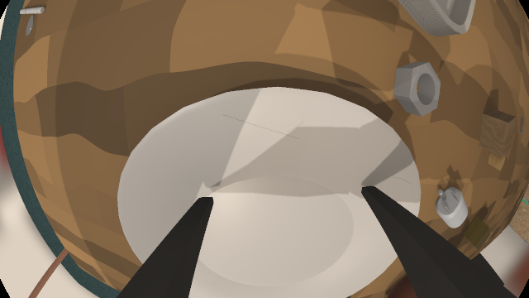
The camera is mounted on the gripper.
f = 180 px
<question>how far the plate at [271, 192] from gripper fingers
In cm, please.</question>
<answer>1.2 cm.</answer>
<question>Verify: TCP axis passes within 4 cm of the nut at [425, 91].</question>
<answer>Nope.</answer>
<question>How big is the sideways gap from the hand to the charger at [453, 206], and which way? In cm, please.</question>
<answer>14.1 cm right.</answer>
